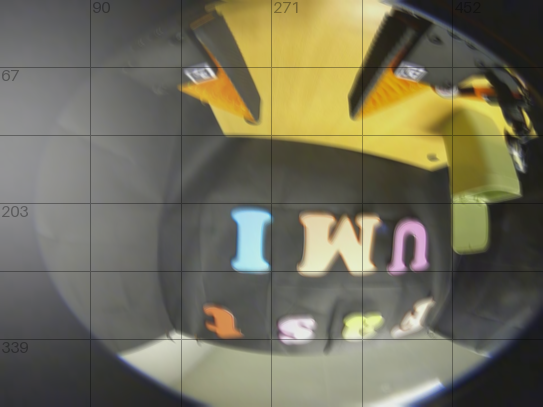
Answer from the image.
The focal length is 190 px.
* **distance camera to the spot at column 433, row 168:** 27.4in
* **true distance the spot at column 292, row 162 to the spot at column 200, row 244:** 23.1in
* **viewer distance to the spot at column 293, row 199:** 29.7in
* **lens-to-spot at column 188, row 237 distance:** 29.9in
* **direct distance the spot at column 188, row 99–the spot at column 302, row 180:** 32.5in
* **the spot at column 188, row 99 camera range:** 30.4in
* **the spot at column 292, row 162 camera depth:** 30.1in
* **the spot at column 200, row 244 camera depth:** 29.7in
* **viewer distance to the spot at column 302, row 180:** 29.8in
